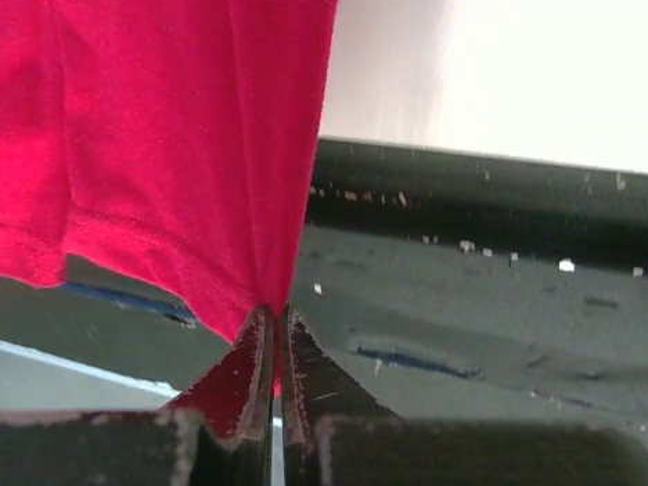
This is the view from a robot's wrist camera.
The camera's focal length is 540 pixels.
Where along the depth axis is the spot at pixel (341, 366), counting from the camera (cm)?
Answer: About 24.8 cm.
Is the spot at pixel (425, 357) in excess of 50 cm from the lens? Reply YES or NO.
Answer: NO.
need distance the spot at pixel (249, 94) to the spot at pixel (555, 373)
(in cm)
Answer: About 15.5 cm.
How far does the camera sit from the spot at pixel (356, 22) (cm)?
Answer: About 16.9 cm.
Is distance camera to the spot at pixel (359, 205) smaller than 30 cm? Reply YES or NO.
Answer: YES.
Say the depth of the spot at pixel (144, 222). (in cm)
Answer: About 19.5 cm.
